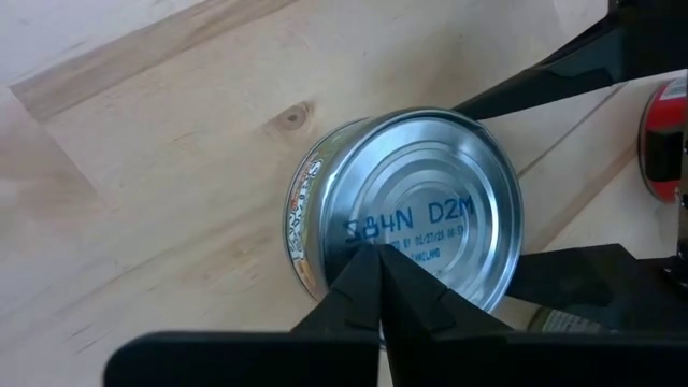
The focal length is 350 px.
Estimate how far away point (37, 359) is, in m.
0.10
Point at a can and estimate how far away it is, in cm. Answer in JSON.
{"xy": [404, 183], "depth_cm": 11.1}
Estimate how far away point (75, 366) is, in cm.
10.7
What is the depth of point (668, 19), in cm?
9.6
